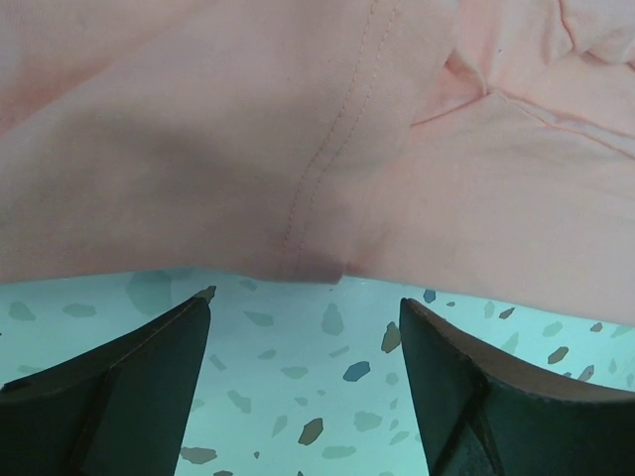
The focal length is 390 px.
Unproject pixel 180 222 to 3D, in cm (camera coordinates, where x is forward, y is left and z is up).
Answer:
(13.4, 5.0, 0.6)

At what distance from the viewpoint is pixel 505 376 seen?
2.94 inches

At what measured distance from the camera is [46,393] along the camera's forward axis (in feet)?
0.209

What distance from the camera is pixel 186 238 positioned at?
136 mm

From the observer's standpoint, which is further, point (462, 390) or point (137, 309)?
point (137, 309)

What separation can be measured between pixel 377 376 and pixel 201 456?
0.337 feet

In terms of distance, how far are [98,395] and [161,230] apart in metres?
0.068

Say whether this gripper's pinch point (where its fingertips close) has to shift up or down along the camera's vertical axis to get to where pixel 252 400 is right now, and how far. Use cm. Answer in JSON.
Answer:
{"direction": "down", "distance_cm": 5.7}

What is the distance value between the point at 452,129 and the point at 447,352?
10.6 centimetres

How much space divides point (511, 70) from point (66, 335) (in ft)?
0.712

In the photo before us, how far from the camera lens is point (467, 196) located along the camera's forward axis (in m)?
0.182

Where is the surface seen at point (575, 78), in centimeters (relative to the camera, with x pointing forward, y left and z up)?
(17.2, -11.3, 7.3)

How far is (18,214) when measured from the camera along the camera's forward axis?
0.355 feet

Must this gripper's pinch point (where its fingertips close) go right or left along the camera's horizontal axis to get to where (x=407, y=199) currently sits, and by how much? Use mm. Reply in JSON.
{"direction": "right", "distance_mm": 45}

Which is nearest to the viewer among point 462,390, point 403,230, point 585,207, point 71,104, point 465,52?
point 462,390

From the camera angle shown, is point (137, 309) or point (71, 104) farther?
point (137, 309)

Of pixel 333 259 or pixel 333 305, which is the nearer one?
pixel 333 259

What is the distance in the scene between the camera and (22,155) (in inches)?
4.04

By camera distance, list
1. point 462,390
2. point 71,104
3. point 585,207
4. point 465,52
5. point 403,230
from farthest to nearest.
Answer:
point 585,207, point 403,230, point 465,52, point 71,104, point 462,390

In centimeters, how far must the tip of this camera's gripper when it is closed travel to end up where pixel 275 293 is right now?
3.1

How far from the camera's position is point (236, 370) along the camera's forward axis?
187mm

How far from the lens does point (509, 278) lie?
20.9 cm

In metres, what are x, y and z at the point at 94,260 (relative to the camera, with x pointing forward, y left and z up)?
(0.122, 0.073, -0.006)

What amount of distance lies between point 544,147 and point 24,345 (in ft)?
0.795

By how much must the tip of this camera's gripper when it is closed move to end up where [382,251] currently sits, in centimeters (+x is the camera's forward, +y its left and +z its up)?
(3.0, -3.5, 2.0)

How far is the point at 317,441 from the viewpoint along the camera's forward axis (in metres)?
0.221

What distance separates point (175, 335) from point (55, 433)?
0.051 m
